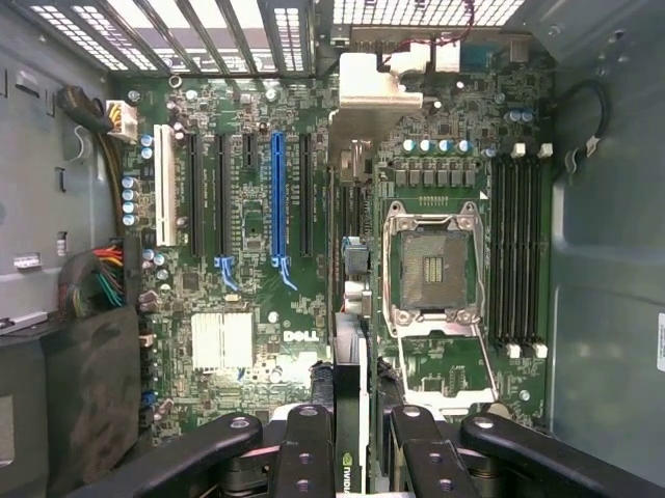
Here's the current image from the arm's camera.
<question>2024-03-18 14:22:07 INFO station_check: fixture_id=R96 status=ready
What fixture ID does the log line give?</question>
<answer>The fixture ID in the log line is R96.</answer>
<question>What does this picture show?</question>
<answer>It shows a robot-style gripper holding a computer card above a green Dell motherboard inside an open case.</answer>
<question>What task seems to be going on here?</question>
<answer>Installing or removing a graphics card</answer>
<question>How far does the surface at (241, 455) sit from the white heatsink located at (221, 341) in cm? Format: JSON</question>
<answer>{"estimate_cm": 22.2}</answer>
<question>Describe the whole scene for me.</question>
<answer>The camera looks down into an open computer case with a green motherboard inside. A black gripper at the bottom holds a card edge-on over the middle of the board. There are expansion slots on the left, and a processor socket and memory slots on the right.</answer>
